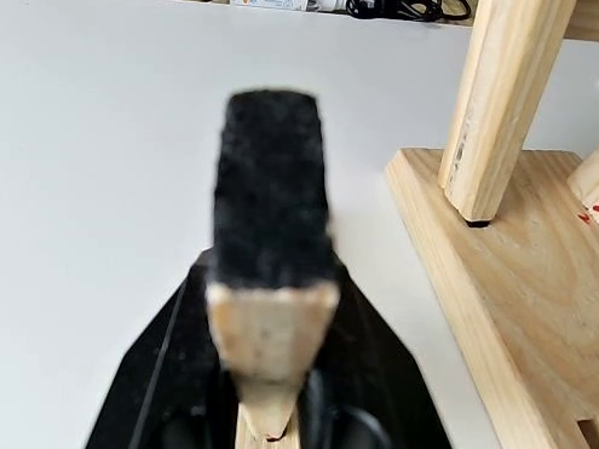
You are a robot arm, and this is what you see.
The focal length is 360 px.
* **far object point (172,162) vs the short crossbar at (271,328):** Point (172,162)
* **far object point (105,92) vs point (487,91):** Point (105,92)
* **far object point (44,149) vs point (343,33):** Point (343,33)
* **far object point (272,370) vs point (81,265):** Point (81,265)
